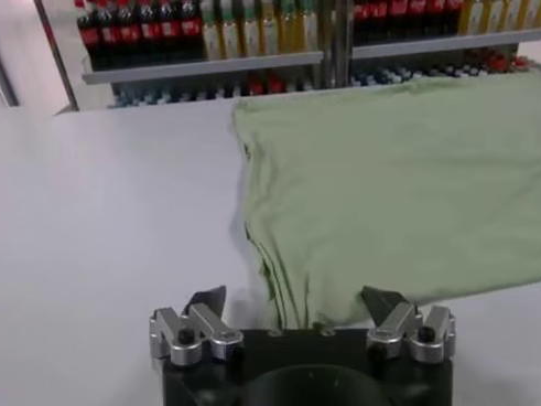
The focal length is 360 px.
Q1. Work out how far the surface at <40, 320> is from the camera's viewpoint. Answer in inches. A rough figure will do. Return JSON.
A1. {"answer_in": 9}

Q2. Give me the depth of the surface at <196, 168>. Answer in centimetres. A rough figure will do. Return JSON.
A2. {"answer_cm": 42}

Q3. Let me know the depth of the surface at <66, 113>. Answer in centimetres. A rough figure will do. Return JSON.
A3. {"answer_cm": 63}

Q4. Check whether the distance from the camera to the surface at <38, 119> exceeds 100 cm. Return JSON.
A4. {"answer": false}

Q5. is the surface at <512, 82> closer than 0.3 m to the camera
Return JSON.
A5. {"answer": false}

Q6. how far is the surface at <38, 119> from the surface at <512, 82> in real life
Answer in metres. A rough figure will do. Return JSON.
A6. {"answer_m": 0.79}

